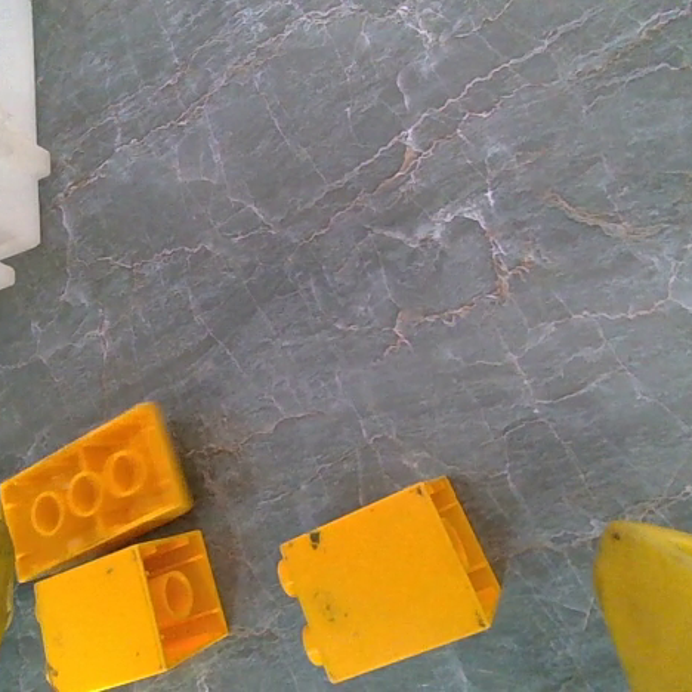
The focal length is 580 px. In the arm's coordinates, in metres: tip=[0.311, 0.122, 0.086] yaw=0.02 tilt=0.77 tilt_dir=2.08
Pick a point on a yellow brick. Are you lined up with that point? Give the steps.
Yellow brick: pixel (394, 581)
Where the gripper would land if lowered vertically: (379, 524)
Error right in the image ~ 0.003 m
Error up in the image ~ -0.012 m
Image right, in the arm's axes = (cos(yaw), sin(yaw)) = (cos(0.02), sin(0.02)) = (1.000, 0.020)
Image up, in the arm's axes = (-sin(yaw), cos(yaw)) = (-0.020, 1.000)
Move = error right * image right + error up * image up = 0.003 * (1.000, 0.020) + (-0.012) * (-0.020, 1.000) = (0.003, -0.012) m
New position = tip + move = (0.311, 0.122) + (0.003, -0.012) = (0.314, 0.110) m
Distance to move = sqrt(0.003**2 + (-0.012)**2) = 0.012 m
Lined up (within 0.02 m)? 0.012 < 0.02, so yes
